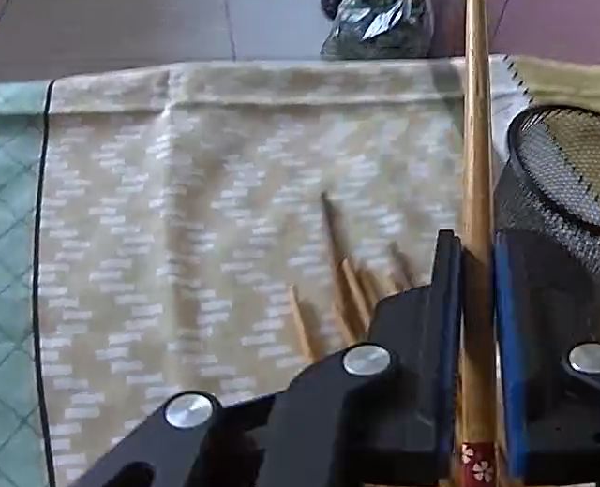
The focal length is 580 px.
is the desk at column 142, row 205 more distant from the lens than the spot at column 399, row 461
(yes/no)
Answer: Yes
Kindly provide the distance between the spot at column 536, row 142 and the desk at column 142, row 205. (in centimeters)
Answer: 21.5 cm
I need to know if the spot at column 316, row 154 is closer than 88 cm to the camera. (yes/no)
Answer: Yes
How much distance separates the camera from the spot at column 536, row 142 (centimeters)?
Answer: 26.0 cm
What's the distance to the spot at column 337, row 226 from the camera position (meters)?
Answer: 0.330 m
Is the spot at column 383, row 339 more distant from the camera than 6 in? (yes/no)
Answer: No
